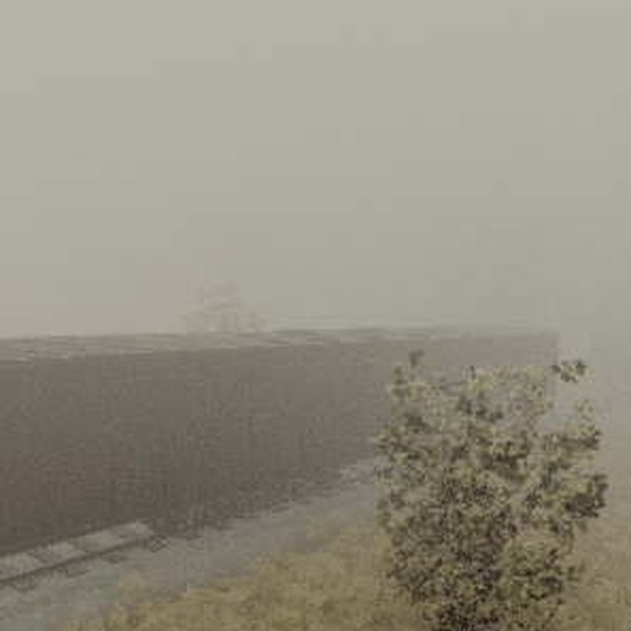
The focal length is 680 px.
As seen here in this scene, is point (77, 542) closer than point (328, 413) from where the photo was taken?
Yes

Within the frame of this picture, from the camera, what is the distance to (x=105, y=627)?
1272 centimetres

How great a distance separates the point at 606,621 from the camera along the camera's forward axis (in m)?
13.0

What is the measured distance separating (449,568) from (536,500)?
1.99m

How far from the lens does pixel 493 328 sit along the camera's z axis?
2846cm

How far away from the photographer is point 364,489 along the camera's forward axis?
69.9 ft

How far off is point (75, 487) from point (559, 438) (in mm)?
9449

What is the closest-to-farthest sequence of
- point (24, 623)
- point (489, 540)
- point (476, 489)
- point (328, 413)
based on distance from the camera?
point (476, 489), point (489, 540), point (24, 623), point (328, 413)

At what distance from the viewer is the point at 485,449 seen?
969cm

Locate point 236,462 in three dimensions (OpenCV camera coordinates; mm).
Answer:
(-1957, 3793, 16844)

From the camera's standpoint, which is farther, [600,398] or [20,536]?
[600,398]

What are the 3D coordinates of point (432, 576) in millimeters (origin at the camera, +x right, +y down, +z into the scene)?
(1997, 4496, 11021)

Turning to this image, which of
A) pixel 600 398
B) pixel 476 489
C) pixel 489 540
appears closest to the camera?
pixel 476 489

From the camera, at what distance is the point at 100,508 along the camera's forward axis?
1408cm

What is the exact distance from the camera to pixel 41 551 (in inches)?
610

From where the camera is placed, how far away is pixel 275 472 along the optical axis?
17846 millimetres

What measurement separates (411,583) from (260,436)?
6.96 m

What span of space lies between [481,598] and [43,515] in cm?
848

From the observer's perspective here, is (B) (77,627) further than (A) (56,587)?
No

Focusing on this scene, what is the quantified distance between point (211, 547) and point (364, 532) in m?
4.51

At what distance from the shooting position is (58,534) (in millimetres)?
13328
